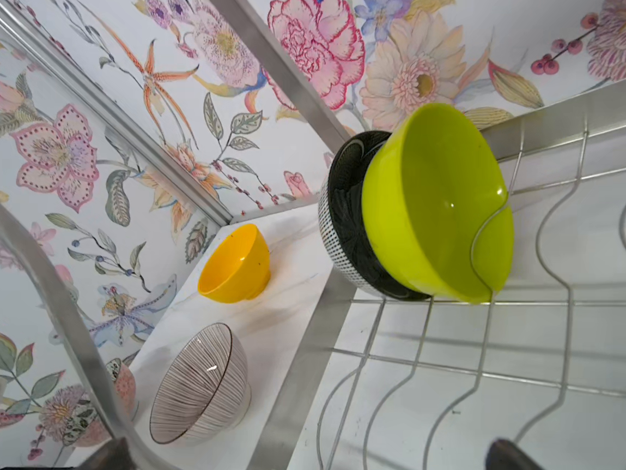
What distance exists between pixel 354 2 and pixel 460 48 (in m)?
0.111

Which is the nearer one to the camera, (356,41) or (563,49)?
(563,49)

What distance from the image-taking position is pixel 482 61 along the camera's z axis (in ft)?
1.157

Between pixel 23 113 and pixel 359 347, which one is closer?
pixel 359 347

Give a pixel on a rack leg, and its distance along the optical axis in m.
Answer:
[48, 281], 0.162 m

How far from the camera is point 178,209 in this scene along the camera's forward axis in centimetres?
79.3

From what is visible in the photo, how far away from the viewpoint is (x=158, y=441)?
31.5 cm

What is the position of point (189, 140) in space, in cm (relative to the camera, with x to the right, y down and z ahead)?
(-23.2, -16.4, 68.7)

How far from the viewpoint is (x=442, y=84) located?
0.386 meters

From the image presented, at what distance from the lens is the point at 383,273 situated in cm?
22.5

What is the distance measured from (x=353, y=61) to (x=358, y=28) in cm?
3.5

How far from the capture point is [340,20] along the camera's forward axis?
389 millimetres

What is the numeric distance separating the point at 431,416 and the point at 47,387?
2.248 ft

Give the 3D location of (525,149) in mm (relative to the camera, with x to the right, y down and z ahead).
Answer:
(151, -57, 269)

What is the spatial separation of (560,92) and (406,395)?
0.935 feet

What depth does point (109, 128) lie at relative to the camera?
71.7 cm

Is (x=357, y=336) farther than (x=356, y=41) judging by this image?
No

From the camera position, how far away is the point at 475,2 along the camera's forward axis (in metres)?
0.324
